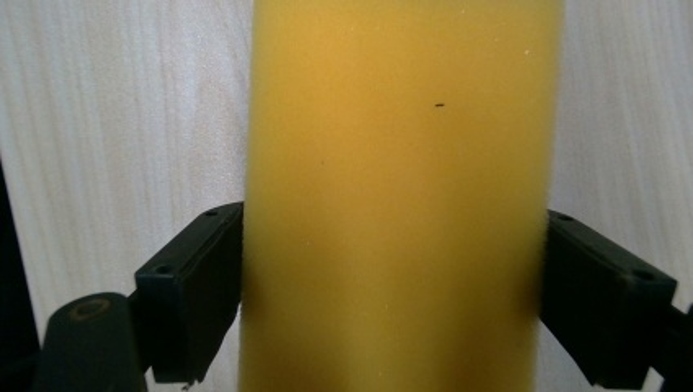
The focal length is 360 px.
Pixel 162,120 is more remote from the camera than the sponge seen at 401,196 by 0.040 m.
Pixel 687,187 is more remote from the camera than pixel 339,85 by 0.043 m.
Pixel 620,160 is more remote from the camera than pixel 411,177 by 0.042 m.
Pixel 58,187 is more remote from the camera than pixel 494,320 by 0.038 m.
